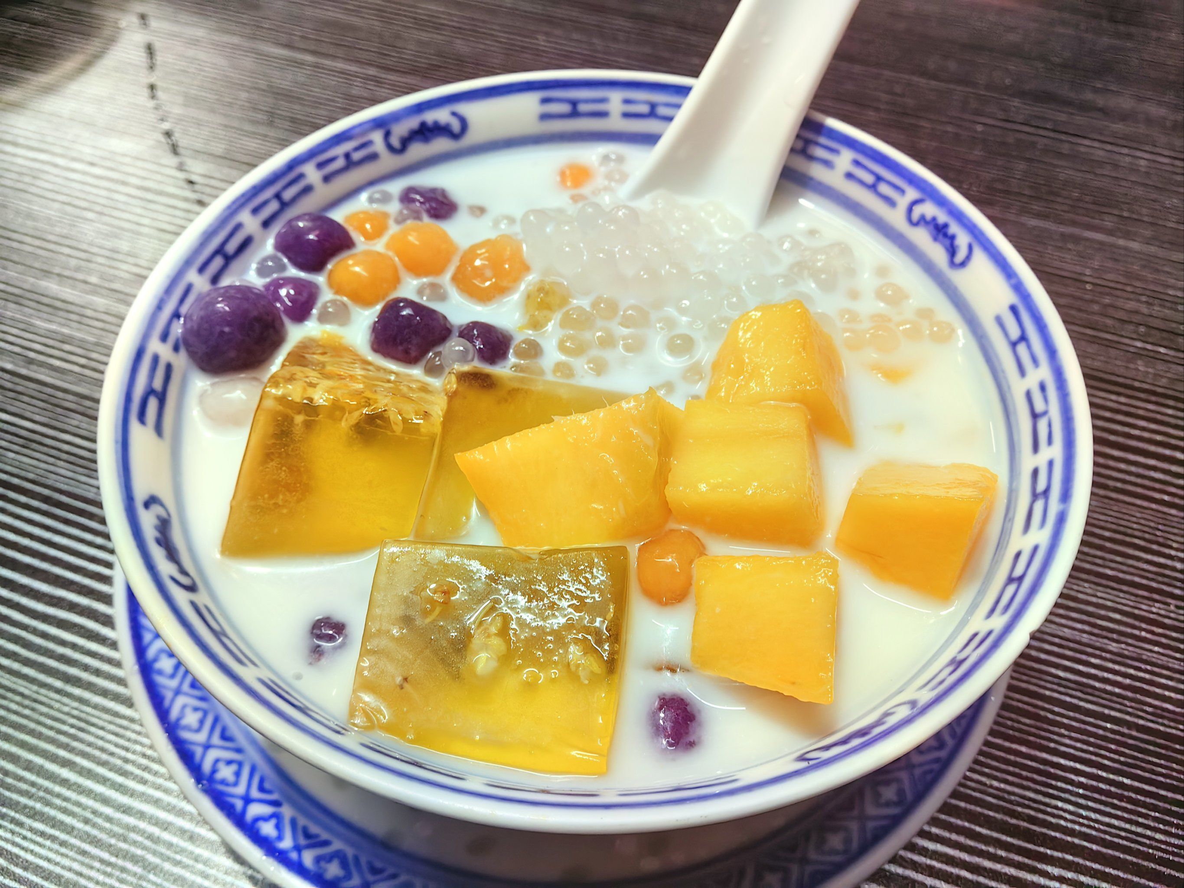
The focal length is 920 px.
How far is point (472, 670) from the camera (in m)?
0.11
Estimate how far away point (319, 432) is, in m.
0.13
